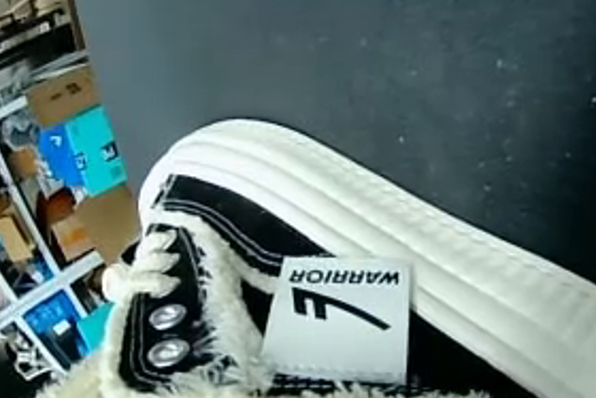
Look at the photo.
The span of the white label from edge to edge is 0.034 metres.
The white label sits 0.106 metres from the camera.
